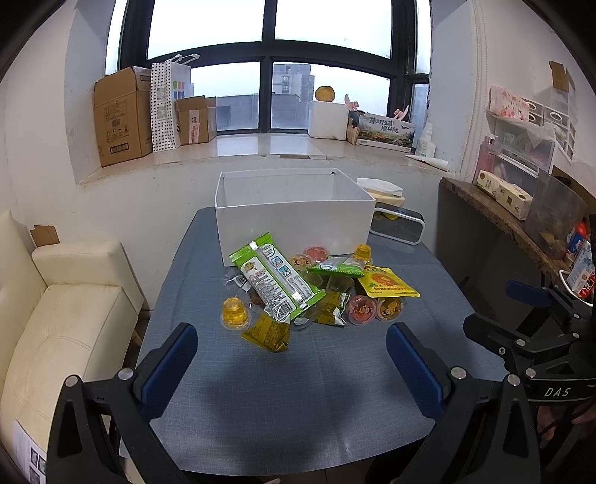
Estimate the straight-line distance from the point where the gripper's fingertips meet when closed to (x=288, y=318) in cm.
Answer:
15.8

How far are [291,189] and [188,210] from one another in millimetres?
354

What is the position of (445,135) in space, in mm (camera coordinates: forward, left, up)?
(696, -630, 508)

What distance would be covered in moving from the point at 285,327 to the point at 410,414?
0.20m

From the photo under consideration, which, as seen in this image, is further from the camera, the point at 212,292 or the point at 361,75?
the point at 361,75

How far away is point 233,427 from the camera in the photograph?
0.19 metres

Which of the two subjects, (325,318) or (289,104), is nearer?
(325,318)

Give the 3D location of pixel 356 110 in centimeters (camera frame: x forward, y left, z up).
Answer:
(82.1, -27.1, 64.3)

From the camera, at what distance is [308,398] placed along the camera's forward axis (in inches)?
9.05

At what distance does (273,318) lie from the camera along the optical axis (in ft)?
0.92

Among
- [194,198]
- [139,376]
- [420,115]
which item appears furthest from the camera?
[420,115]

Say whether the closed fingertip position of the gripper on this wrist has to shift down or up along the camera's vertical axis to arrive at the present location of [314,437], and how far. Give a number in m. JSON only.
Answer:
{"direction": "down", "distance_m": 0.159}

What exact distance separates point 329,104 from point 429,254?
0.76 m

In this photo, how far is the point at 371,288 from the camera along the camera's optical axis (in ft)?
1.05

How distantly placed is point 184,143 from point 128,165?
0.28 m

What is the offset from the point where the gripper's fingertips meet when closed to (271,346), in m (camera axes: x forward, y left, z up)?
(0.138, 0.028, -0.074)

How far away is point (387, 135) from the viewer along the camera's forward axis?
34.21 inches

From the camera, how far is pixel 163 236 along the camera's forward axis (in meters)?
0.71

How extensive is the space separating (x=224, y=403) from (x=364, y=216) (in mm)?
375

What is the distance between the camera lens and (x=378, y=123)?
0.83m

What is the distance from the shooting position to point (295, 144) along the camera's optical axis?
2.523ft

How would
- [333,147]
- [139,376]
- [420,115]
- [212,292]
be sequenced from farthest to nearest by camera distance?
[420,115]
[333,147]
[212,292]
[139,376]

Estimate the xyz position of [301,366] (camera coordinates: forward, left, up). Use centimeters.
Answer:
(26.4, -0.9, -13.6)

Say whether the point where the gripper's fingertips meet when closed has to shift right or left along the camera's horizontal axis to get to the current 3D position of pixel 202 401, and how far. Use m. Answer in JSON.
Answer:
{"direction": "left", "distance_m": 0.106}

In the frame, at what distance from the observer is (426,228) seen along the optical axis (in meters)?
0.83

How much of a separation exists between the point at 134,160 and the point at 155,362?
912mm

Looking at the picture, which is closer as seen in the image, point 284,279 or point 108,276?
point 284,279
